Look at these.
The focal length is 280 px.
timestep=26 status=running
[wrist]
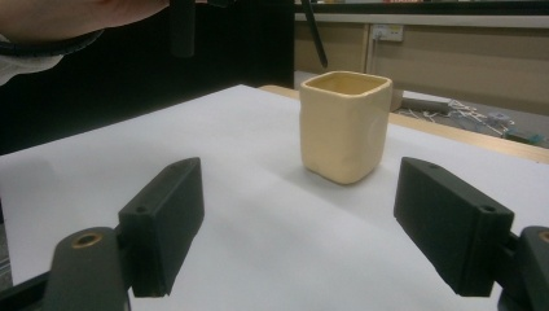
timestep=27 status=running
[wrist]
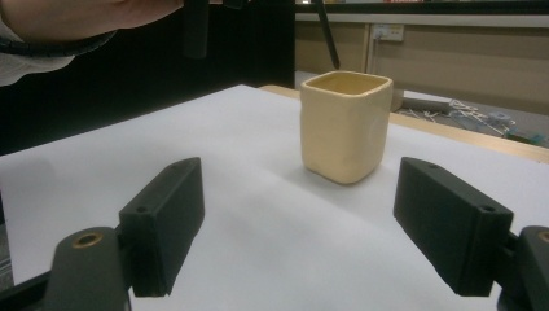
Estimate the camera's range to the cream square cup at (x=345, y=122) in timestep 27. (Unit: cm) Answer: about 28.4 cm
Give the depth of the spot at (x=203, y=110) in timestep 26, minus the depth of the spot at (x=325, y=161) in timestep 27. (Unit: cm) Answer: 25.3 cm
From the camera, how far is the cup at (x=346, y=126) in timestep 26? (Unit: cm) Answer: about 28.5 cm
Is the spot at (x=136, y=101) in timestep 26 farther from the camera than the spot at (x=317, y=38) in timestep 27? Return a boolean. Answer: false
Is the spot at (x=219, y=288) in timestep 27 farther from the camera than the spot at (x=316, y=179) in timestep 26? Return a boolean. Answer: false
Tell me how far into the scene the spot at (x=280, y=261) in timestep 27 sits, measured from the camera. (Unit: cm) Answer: about 24.3 cm
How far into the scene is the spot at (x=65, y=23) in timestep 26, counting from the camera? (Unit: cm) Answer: about 25.2 cm
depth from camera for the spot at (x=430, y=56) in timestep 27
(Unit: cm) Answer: about 131.4 cm
